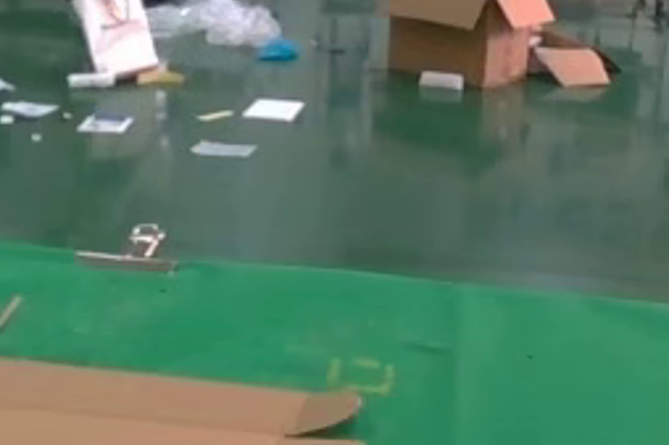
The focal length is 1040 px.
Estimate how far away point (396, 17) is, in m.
4.245
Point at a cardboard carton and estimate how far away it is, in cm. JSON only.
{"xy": [467, 32], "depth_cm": 414.1}
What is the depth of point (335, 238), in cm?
288.8
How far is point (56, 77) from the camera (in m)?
4.004
